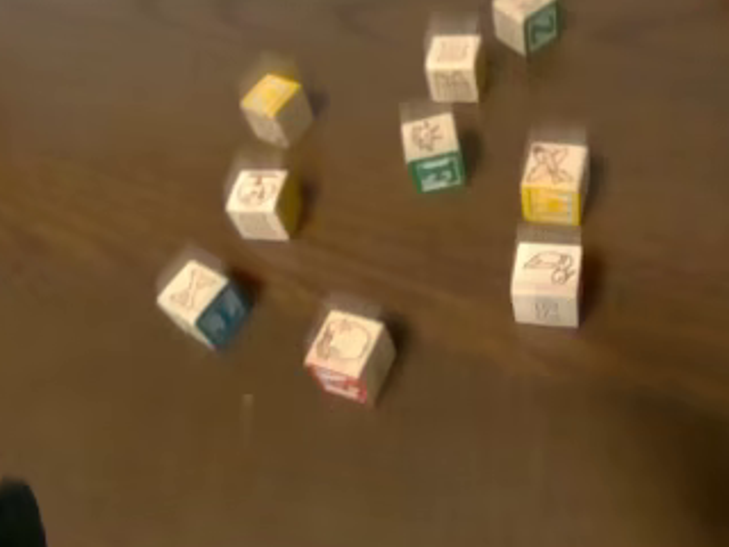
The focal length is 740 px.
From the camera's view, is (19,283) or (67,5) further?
(67,5)

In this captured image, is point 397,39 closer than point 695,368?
No

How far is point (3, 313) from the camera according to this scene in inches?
17.95

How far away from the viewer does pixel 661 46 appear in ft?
1.450

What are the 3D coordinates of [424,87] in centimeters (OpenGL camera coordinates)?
(3.9, 11.9, -47.4)

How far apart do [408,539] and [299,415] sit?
0.082 metres

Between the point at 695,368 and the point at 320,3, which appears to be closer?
the point at 695,368

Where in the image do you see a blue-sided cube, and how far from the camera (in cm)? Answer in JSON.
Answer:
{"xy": [199, 299], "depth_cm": 38.2}

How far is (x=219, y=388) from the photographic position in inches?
15.13

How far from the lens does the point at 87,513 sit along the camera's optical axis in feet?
1.192

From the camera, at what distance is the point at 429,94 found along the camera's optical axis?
47.0 cm

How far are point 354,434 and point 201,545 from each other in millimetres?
85

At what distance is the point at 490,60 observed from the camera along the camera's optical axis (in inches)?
18.65

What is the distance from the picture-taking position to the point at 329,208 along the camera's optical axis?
1.431ft

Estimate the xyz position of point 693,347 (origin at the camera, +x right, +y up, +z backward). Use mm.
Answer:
(150, -34, -330)

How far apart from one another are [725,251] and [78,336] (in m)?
0.351

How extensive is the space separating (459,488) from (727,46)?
12.07 inches

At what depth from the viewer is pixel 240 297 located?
0.399 m
